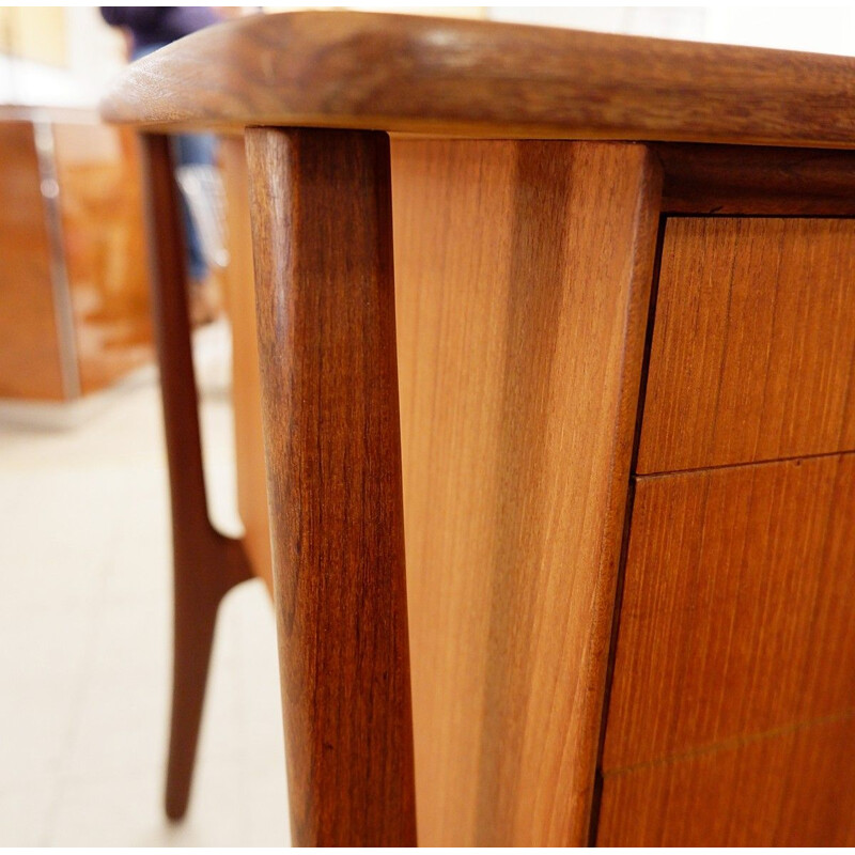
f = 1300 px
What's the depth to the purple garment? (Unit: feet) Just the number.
14.1
